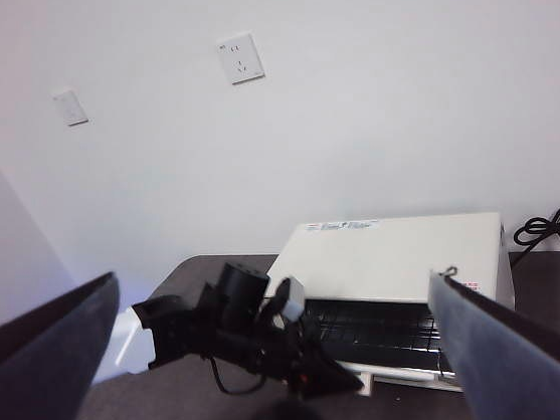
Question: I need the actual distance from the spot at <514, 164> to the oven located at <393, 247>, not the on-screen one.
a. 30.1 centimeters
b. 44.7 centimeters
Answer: a.

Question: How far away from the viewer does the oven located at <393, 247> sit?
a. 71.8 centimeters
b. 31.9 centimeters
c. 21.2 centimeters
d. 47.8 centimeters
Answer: a.

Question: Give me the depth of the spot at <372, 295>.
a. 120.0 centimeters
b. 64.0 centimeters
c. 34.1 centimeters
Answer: b.

